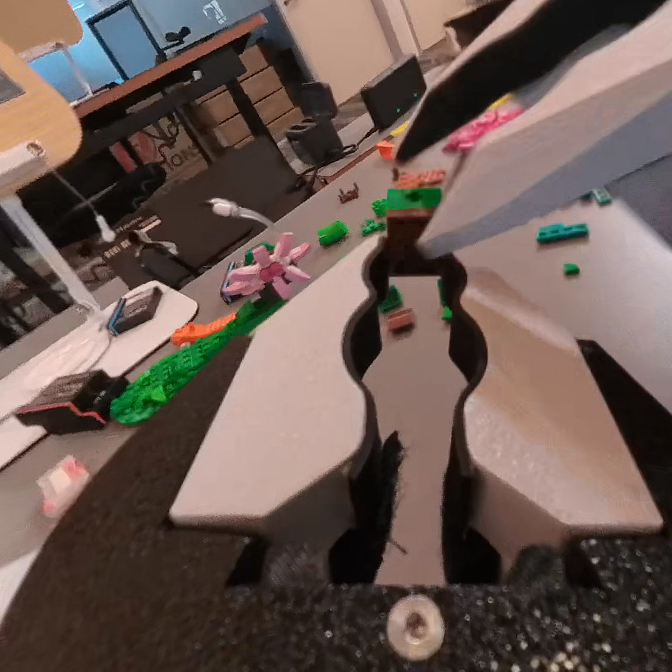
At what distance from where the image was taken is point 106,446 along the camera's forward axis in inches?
14.12

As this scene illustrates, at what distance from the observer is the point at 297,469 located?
0.242 ft

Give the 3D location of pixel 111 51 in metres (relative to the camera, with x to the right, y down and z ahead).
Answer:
(-0.995, -1.312, 2.276)

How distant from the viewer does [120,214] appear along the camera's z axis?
2.318 meters

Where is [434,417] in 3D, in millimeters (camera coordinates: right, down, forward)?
(50, 38, 234)

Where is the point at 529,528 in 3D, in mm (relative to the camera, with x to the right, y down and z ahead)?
(27, 26, 65)

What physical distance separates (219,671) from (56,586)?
0.025 meters

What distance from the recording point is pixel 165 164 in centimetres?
351.2

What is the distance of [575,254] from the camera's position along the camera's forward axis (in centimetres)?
26.7

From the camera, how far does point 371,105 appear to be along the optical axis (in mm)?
620

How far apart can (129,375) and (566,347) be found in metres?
0.393

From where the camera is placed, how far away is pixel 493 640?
0.163 feet

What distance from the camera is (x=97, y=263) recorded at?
3.086 m

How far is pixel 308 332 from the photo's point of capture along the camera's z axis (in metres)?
0.099
